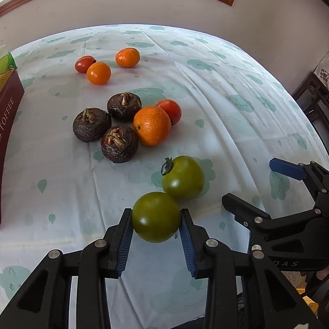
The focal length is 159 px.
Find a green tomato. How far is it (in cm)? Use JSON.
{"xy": [155, 215], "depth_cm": 10.1}
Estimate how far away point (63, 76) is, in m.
0.194
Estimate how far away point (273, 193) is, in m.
0.165
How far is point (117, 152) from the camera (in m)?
0.130
